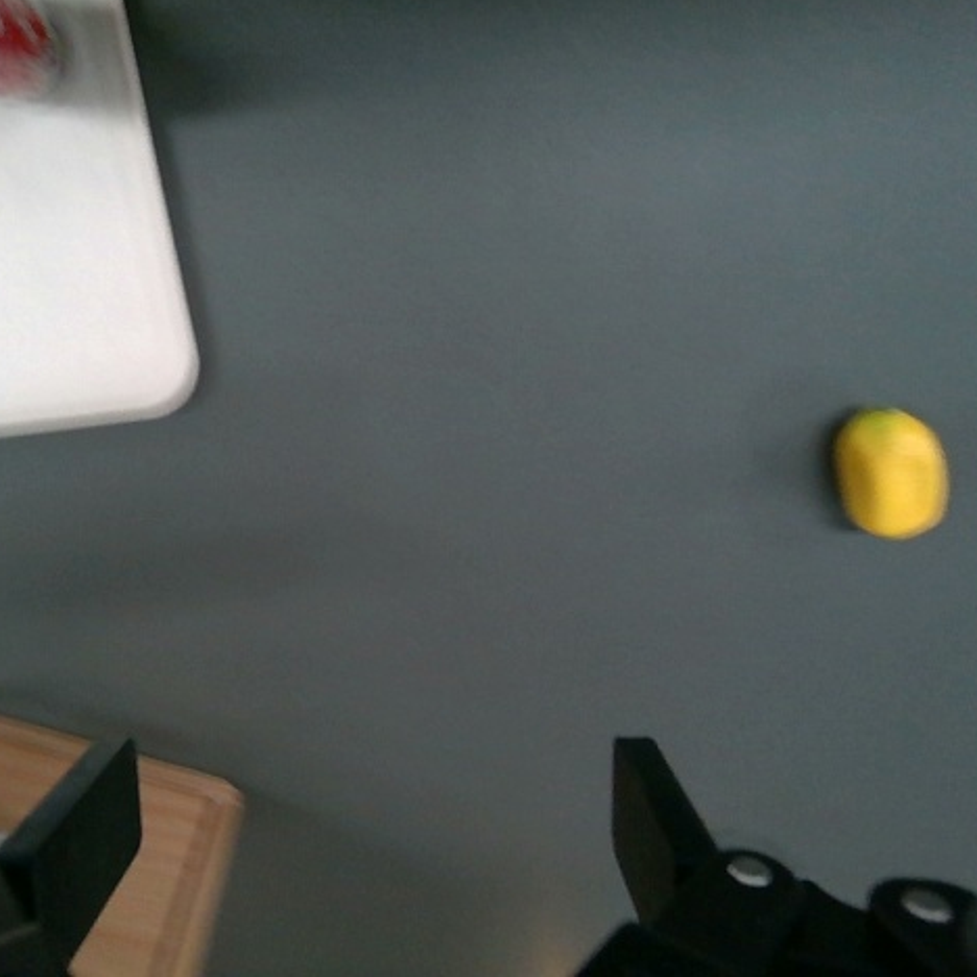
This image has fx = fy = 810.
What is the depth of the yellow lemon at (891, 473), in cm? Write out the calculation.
Actual size ≈ 7.4 cm
Opposite edges: (891, 410), (891, 537)
Size in pixels = 537 - 410 = 127 px
Distance from the camera = focal length * actual size / size in pixels = 810 * 7.4 / 127 = 47.2 cm
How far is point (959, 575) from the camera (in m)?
0.527
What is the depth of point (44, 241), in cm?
43.0
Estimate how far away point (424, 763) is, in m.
0.563
